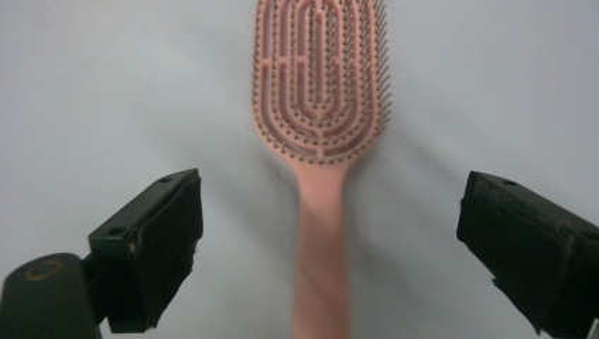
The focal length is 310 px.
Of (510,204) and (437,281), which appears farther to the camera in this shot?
(437,281)

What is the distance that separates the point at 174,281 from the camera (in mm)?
78

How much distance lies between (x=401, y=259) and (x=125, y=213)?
5.44 inches

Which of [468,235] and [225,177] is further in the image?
[225,177]

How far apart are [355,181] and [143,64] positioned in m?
0.135

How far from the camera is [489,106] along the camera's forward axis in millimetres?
176

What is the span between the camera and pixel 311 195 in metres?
0.153

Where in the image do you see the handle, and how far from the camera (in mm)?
(321, 281), 149 mm

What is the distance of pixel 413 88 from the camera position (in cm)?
17.6

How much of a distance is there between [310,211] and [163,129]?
91 mm

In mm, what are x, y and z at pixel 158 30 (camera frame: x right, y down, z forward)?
(-80, -79, 174)

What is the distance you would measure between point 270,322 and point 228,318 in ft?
0.071

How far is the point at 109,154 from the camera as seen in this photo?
0.164 metres

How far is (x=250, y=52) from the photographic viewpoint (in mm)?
175

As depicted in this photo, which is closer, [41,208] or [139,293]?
[139,293]

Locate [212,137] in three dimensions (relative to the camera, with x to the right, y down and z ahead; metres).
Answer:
(-0.047, -0.017, 0.168)

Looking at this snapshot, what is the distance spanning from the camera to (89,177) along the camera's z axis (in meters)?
0.162

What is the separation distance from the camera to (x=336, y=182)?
154mm
